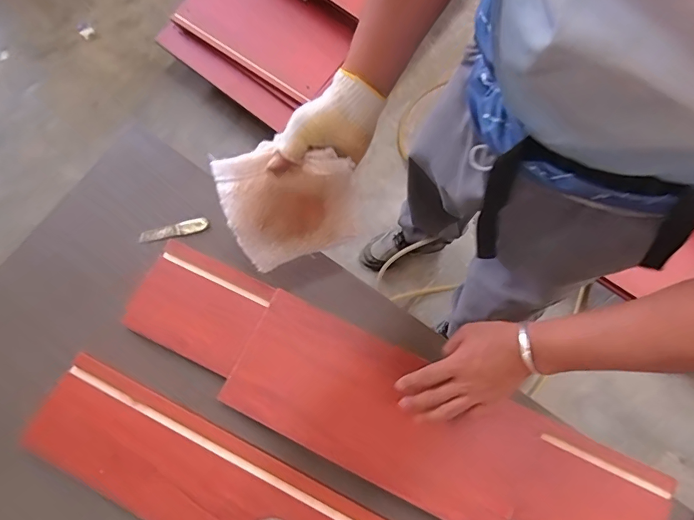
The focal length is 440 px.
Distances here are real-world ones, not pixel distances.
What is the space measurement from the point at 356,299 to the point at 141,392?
0.327 m

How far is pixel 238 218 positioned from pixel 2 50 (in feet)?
4.975

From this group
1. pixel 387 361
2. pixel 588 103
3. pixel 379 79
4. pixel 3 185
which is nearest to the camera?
pixel 588 103

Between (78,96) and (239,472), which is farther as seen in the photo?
(78,96)

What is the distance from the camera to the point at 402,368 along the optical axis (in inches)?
21.51

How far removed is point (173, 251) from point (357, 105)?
0.342 metres

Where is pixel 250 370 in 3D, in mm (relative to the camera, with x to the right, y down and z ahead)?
(-126, 146, 571)

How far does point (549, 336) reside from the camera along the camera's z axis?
0.473 m

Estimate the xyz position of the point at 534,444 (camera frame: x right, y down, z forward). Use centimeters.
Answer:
(24.5, 24.0, 55.1)

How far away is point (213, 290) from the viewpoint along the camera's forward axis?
2.059 feet

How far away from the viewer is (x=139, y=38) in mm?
1527

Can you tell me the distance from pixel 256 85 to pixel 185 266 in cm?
97.2

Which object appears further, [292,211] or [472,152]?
[472,152]

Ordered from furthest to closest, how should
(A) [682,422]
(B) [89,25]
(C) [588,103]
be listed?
(B) [89,25]
(A) [682,422]
(C) [588,103]

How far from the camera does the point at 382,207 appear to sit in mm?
1318

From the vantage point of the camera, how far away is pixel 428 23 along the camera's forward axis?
0.472 metres

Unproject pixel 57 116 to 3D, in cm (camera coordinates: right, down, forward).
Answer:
(-90.1, -44.3, 143.2)

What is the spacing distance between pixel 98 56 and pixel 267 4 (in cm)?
58.8

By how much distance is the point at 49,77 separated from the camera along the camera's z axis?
1.485 meters

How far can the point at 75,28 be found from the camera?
1529mm

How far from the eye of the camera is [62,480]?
23.28 inches

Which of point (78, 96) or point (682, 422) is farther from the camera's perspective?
point (78, 96)

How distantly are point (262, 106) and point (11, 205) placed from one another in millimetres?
807
